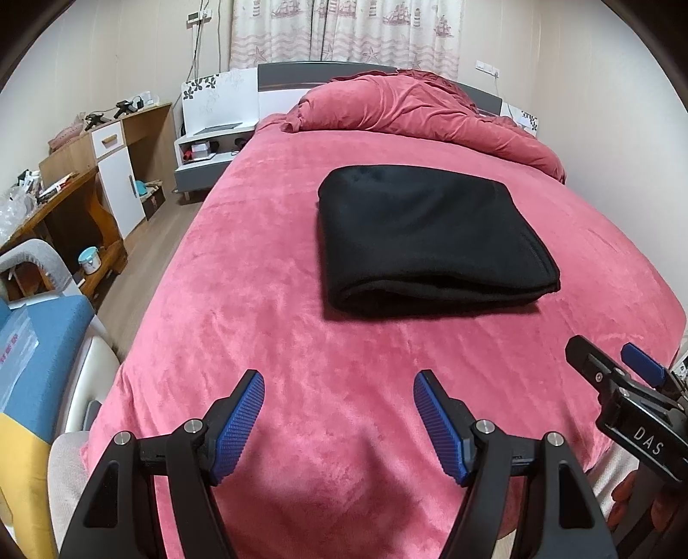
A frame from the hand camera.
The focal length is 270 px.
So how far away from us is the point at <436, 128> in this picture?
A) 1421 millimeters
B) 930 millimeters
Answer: B
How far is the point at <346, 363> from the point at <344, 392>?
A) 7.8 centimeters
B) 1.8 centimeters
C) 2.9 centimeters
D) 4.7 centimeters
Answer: C
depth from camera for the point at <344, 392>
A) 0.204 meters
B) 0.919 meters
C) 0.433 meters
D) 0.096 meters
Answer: A
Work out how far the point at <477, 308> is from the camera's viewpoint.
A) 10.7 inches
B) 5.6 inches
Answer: A
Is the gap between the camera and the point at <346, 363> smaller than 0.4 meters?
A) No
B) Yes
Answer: B
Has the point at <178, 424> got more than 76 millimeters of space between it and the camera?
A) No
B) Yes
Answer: B
